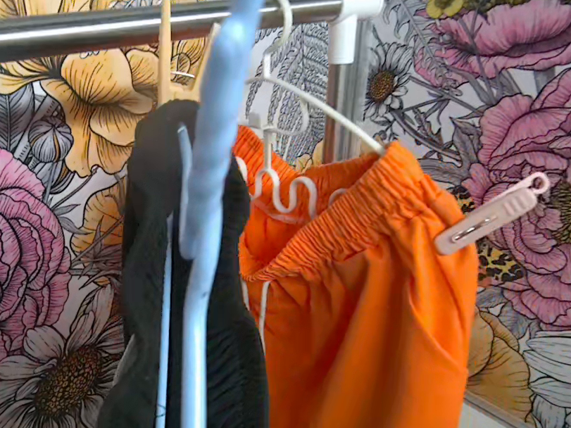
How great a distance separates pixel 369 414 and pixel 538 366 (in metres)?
0.540

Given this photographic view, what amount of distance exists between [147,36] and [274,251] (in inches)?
8.81

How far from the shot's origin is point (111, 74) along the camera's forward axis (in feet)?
1.773

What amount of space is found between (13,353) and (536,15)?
769 millimetres

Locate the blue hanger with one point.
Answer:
[218, 124]

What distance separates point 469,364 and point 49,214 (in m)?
0.735

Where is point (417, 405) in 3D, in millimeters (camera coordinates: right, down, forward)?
(88, 125, 348)

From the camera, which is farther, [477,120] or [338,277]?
[477,120]

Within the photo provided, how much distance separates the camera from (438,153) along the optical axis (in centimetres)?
82.0

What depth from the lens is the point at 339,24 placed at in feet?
1.390

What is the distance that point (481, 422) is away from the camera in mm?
774

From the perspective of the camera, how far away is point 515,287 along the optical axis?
80.4 centimetres

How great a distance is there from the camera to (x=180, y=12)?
31.7cm

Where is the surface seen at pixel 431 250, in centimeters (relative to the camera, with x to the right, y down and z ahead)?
(9.1, 2.3, 33.3)

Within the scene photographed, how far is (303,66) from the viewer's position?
78.9 cm

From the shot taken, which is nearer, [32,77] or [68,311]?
[32,77]

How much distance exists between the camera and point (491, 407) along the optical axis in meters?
0.865

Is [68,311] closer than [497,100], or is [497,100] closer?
[68,311]
